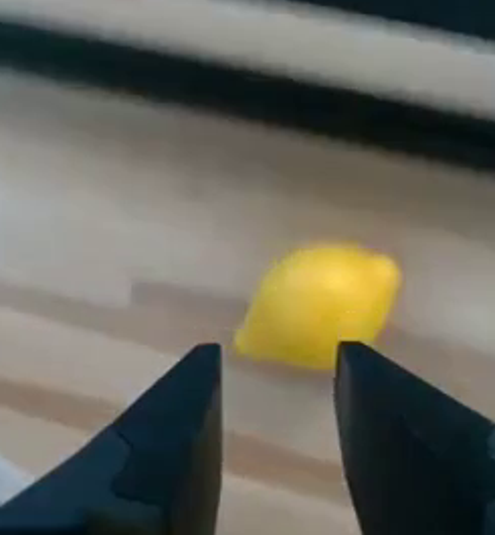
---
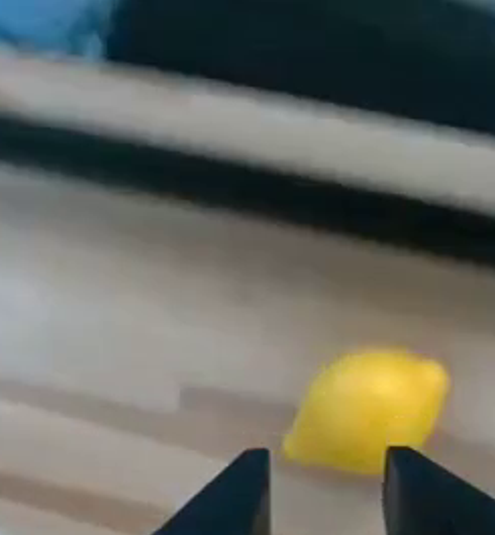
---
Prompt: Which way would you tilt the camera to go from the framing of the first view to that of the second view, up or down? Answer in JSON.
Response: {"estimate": "up"}

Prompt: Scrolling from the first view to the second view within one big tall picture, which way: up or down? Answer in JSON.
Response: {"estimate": "up"}

